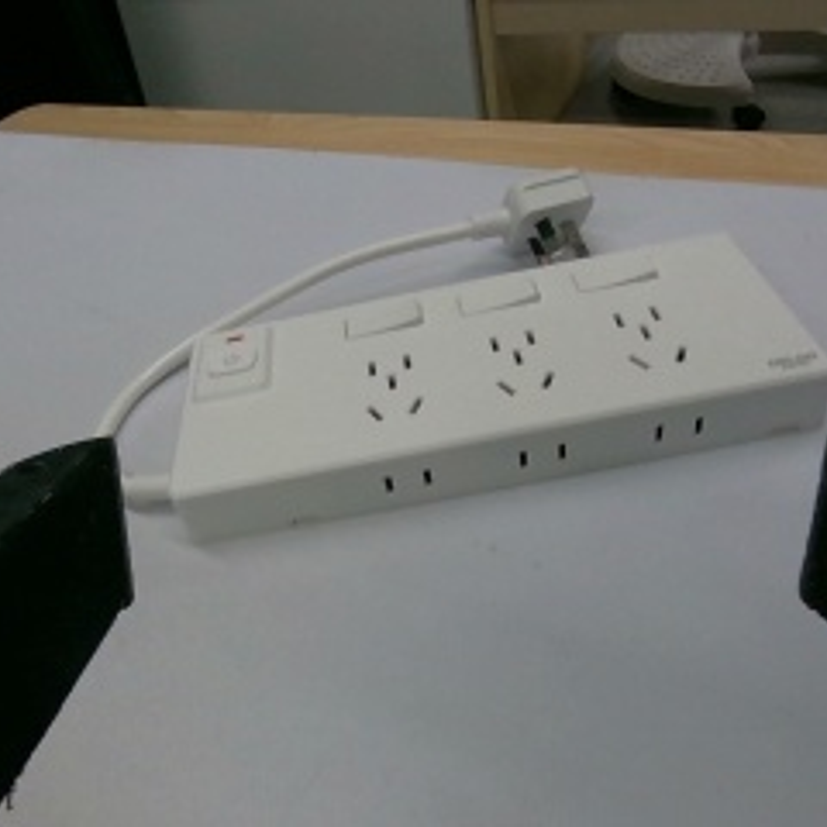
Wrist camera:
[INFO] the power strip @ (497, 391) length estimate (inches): 8.4
